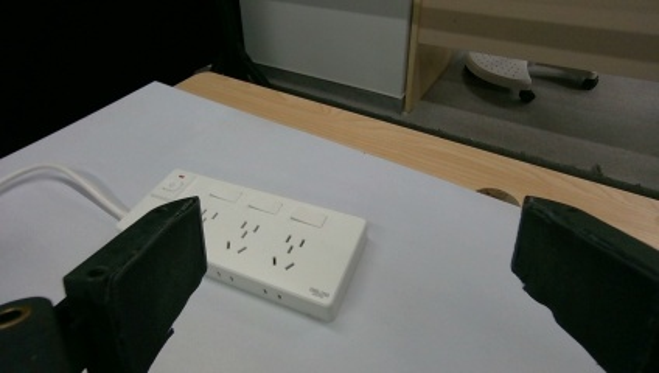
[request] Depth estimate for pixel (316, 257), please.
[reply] The camera sees pixel (316, 257) at a depth of 0.265 meters.
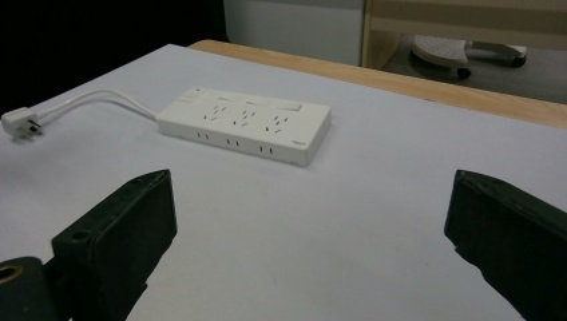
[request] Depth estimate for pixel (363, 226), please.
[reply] The camera sees pixel (363, 226) at a depth of 0.253 meters.
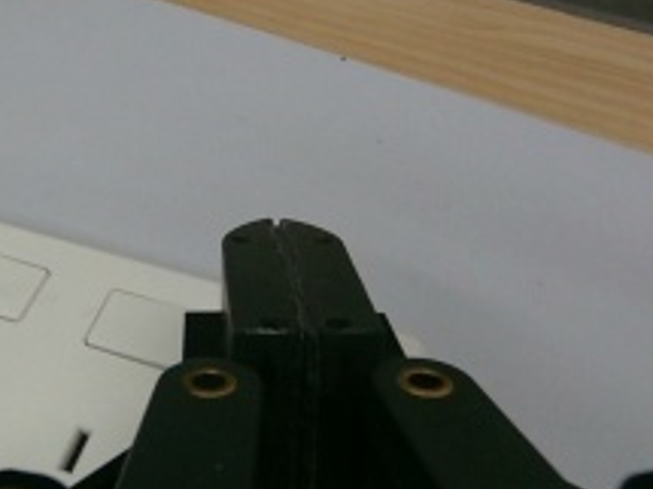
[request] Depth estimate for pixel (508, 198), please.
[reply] The camera sees pixel (508, 198) at a depth of 0.192 meters.
